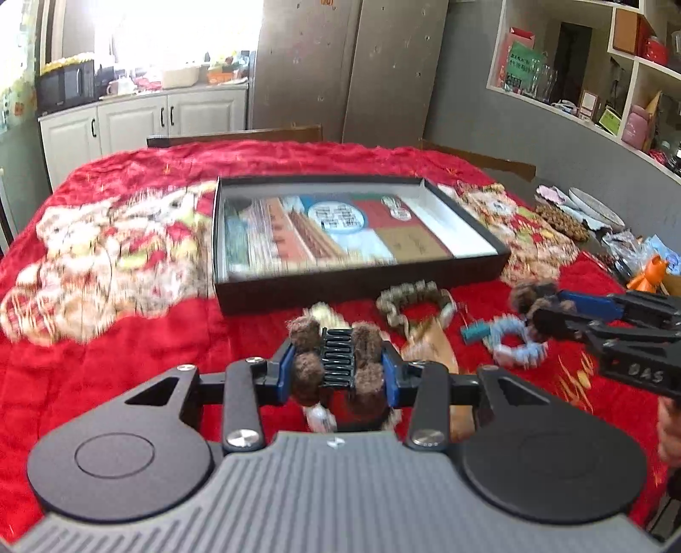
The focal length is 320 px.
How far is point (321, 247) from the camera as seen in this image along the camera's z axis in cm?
34.7

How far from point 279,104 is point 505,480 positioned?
1512 millimetres

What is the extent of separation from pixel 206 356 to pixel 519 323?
0.289 meters

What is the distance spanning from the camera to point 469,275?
12.86 inches

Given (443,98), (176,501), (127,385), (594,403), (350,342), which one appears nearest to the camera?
(176,501)

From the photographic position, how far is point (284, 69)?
1192mm

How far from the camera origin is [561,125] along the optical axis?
0.853m

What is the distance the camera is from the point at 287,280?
0.254 m

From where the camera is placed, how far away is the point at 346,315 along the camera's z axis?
0.914 feet

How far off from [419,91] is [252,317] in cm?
159.0

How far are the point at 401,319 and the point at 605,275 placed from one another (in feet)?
1.432

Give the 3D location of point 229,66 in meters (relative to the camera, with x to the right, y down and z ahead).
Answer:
(-0.631, -1.192, 1.500)

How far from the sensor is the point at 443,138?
150.8cm

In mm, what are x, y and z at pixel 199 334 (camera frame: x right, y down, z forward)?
(-109, 51, 231)

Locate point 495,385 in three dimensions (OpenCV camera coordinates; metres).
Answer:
(0.047, 0.034, 0.081)

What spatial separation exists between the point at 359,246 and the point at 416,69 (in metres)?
1.442

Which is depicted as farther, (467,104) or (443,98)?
(443,98)

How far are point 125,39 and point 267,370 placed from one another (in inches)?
95.93

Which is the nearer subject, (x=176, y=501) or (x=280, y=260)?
(x=176, y=501)

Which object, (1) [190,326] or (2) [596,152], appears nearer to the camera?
(1) [190,326]

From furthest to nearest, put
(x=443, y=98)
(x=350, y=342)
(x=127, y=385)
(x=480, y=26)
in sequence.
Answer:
(x=443, y=98) > (x=480, y=26) > (x=127, y=385) > (x=350, y=342)

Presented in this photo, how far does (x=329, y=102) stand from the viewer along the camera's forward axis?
1346 millimetres

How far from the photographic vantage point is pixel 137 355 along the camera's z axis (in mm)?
207
